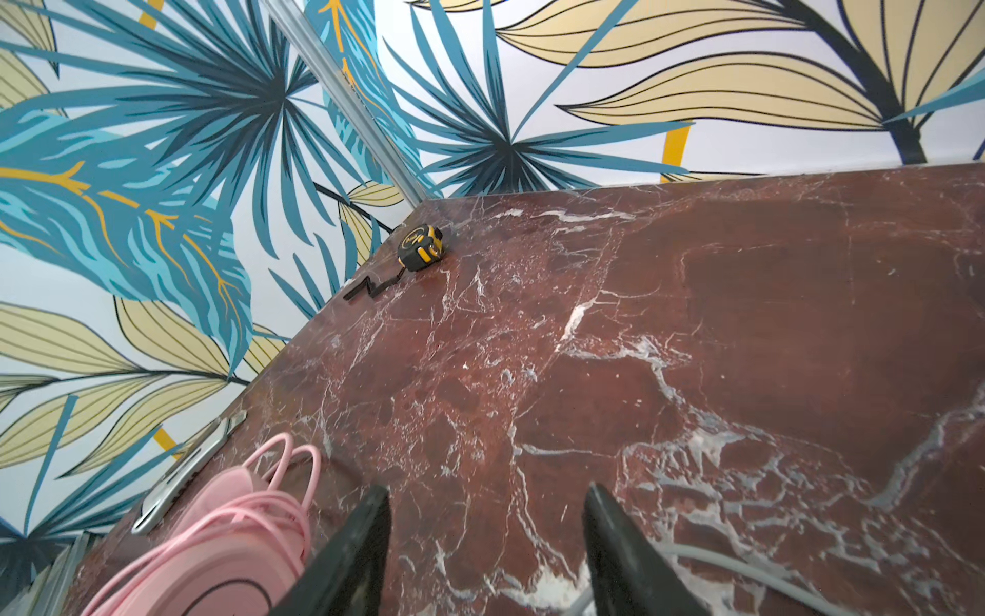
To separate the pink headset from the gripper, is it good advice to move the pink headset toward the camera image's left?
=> yes
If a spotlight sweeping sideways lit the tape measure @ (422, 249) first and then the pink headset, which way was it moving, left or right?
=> left
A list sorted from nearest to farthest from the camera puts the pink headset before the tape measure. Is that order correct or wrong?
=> correct
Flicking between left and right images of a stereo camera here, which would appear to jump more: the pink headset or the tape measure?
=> the pink headset
